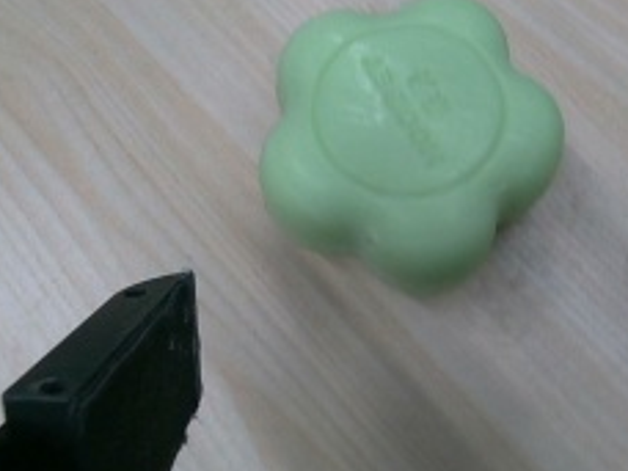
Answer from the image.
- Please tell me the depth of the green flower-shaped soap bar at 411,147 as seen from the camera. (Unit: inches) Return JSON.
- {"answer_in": 4.6}
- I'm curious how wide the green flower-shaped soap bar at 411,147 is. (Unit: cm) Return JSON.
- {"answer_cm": 6.0}
